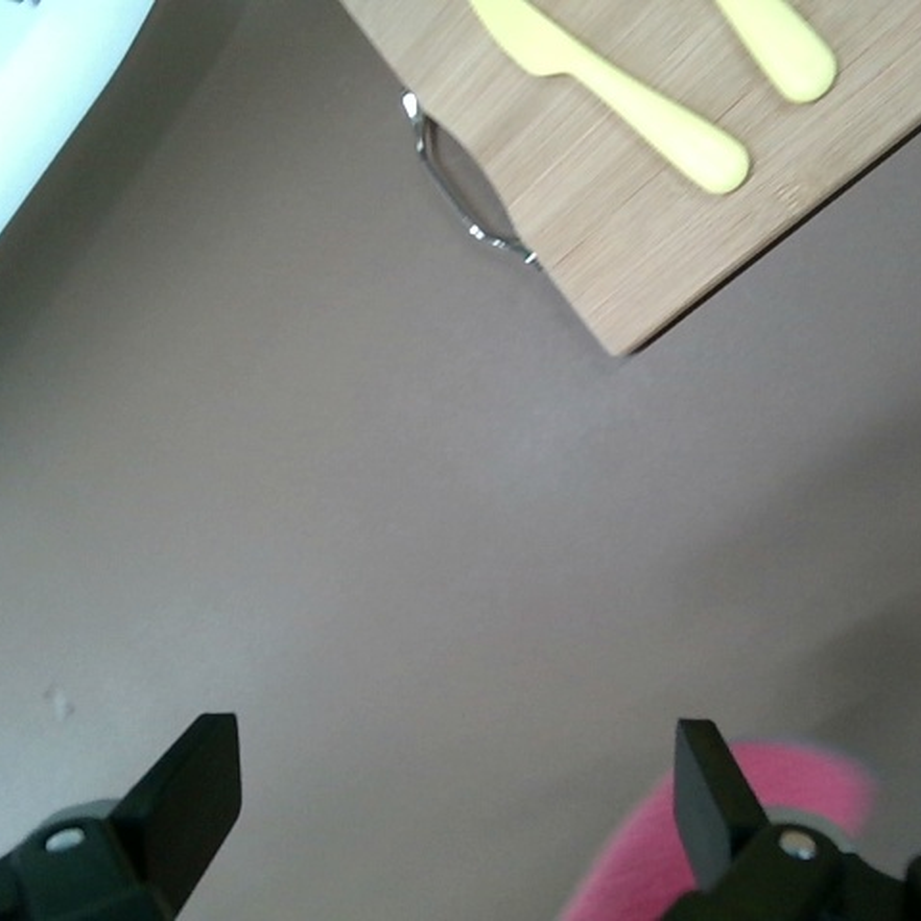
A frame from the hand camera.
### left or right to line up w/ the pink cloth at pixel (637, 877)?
right

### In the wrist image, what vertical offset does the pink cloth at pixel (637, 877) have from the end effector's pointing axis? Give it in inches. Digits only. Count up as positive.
-4.4

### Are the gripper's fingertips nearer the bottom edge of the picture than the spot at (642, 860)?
no

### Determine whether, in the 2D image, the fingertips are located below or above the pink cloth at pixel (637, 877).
above

